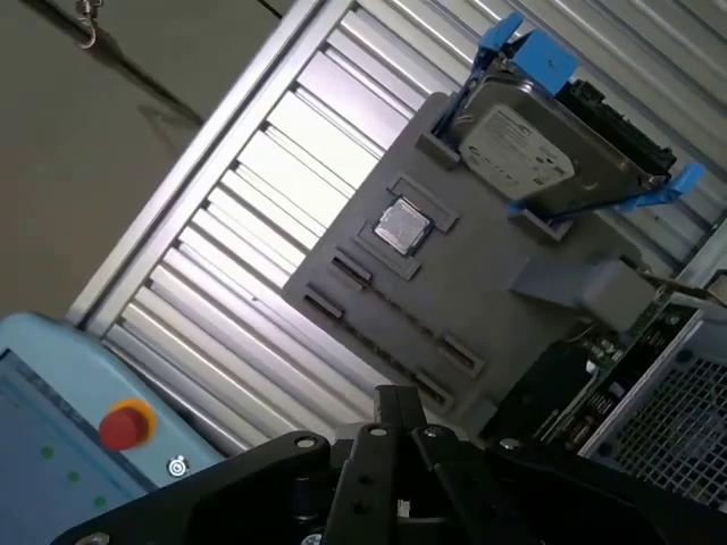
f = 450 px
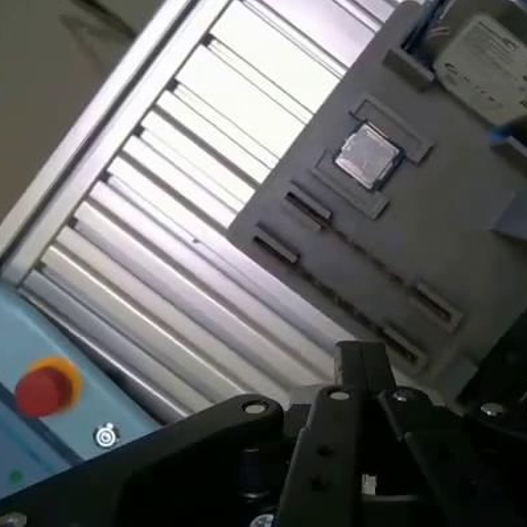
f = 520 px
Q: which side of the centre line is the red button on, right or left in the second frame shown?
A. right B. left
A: B
